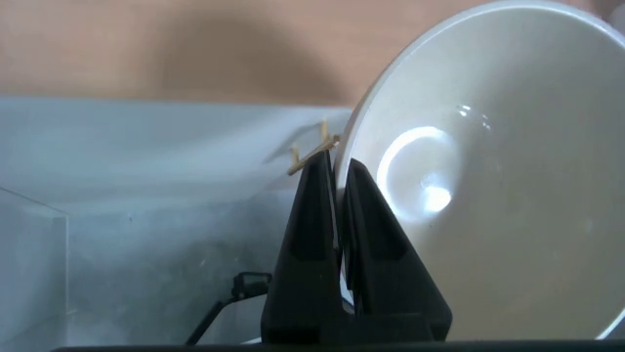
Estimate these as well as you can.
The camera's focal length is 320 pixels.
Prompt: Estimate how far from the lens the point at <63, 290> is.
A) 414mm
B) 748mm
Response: B)

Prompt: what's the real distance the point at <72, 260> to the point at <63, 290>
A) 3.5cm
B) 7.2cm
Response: B)

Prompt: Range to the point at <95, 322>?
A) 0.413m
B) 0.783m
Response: B)

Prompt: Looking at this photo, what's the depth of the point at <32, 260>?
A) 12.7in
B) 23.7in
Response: B)

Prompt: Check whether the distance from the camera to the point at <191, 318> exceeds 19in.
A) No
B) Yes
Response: B)

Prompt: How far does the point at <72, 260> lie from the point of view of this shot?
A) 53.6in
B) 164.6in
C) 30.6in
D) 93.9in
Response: C)

